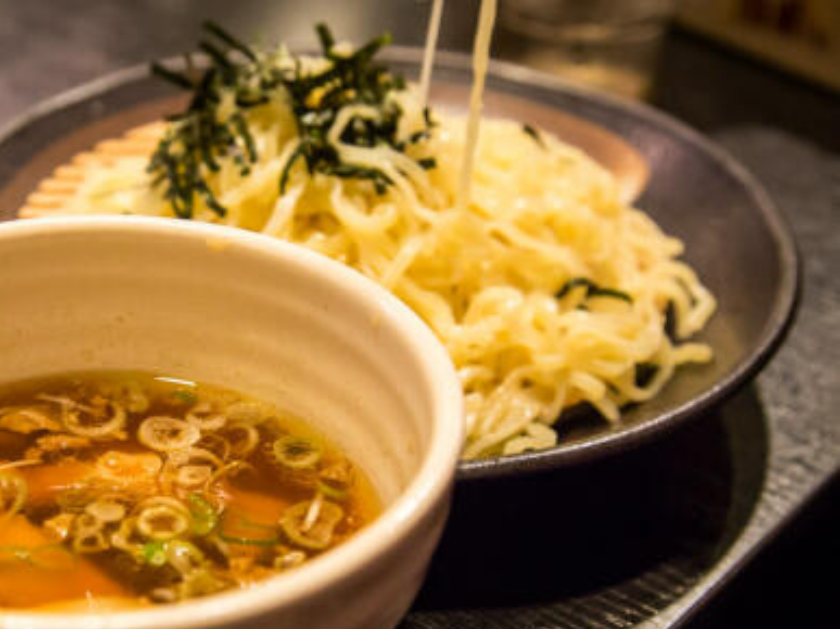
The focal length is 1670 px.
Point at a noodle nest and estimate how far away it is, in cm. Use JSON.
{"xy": [456, 267], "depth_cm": 48.8}
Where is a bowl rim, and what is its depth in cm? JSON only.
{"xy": [83, 625], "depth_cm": 27.1}
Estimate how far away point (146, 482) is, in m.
0.351
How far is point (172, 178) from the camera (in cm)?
50.6
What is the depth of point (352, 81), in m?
0.516
